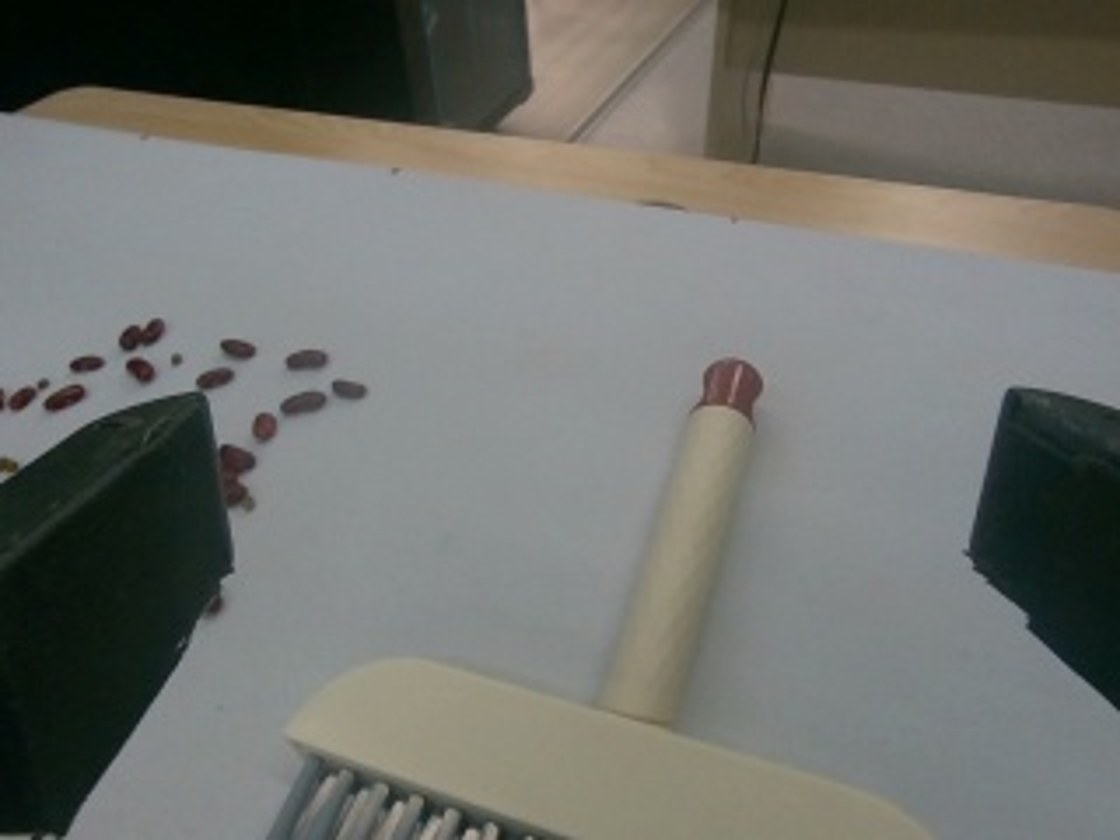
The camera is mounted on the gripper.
Q1. I want to know how far the brush seen at x=449, y=757 is from the camera. [centimetres] Format: JSON
A1. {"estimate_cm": 18.3}

Q2. I want to know how far the handle seen at x=642, y=694 is from the camera. [centimetres] Format: JSON
A2. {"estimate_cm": 19.8}

Q3. How wide is the handle seen at x=642, y=694, for grasping purposes? [centimetres] Format: JSON
A3. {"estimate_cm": 2.0}

